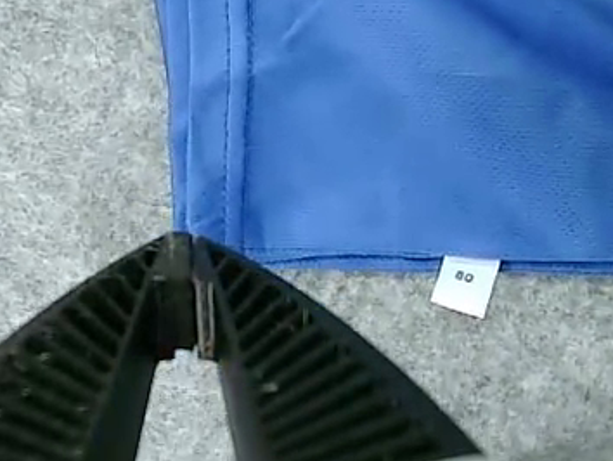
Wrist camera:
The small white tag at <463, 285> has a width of 0.015 m.
